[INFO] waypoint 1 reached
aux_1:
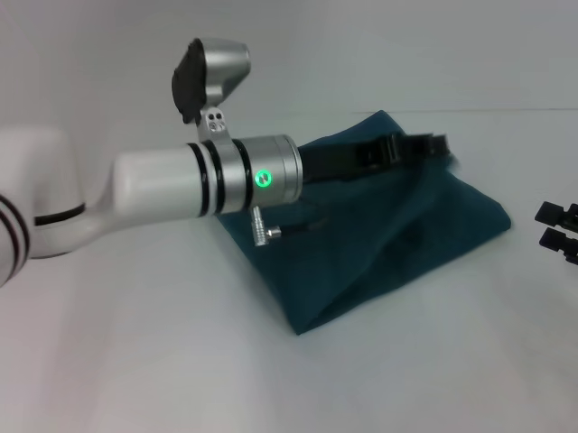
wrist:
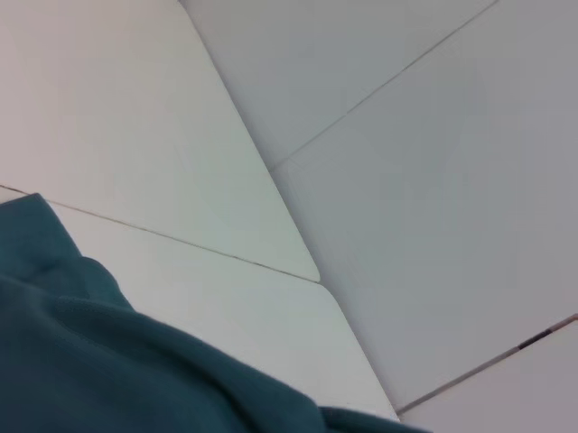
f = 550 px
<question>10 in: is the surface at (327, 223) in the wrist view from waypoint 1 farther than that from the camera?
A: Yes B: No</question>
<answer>A: Yes</answer>
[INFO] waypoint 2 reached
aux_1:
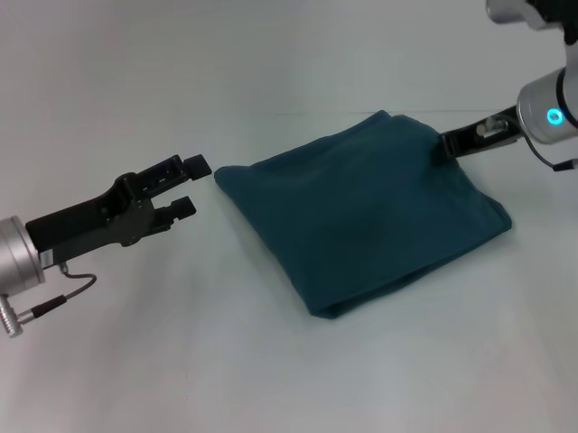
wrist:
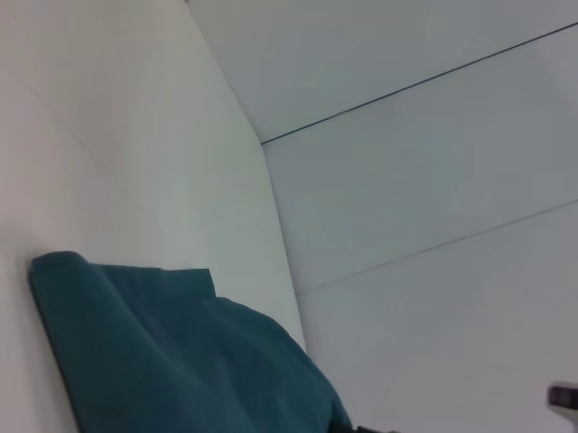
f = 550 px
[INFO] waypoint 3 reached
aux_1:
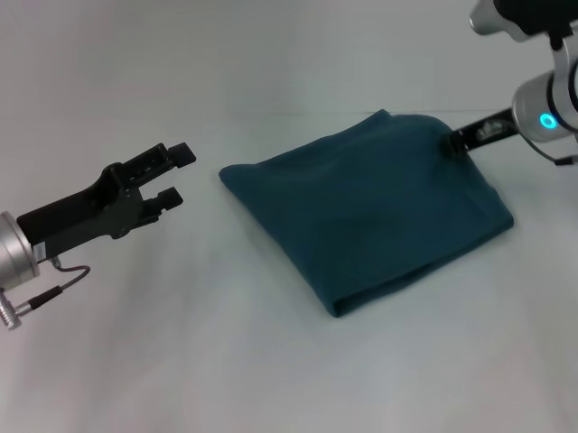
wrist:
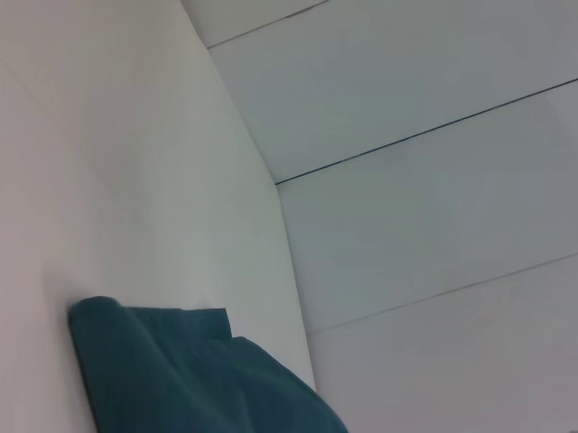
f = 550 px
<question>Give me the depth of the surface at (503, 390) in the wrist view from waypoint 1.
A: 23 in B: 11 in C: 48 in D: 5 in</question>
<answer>A: 23 in</answer>
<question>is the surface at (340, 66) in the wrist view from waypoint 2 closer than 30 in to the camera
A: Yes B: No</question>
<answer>B: No</answer>
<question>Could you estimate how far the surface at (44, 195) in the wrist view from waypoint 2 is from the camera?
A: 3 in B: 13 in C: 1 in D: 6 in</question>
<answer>B: 13 in</answer>
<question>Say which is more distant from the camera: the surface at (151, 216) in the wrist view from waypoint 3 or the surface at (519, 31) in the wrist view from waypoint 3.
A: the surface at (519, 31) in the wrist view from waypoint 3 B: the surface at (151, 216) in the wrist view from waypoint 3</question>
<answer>A: the surface at (519, 31) in the wrist view from waypoint 3</answer>
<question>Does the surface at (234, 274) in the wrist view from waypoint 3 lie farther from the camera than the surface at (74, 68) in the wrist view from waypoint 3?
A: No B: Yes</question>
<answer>B: Yes</answer>
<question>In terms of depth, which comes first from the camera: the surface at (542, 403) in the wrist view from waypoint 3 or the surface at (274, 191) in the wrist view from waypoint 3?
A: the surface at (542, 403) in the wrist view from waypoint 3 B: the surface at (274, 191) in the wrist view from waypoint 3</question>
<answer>A: the surface at (542, 403) in the wrist view from waypoint 3</answer>
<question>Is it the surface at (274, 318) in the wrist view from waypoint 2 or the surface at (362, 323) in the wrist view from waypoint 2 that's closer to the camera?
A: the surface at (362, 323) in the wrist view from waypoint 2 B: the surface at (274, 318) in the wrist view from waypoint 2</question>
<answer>B: the surface at (274, 318) in the wrist view from waypoint 2</answer>
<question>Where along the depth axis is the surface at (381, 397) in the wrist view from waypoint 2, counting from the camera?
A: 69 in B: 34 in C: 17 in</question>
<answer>B: 34 in</answer>
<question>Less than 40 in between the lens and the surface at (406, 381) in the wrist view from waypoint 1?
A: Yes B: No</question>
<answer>A: Yes</answer>
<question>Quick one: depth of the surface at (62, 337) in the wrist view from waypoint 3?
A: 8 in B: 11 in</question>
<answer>B: 11 in</answer>
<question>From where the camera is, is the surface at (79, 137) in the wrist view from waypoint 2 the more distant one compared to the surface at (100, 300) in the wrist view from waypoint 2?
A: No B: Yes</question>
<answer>B: Yes</answer>
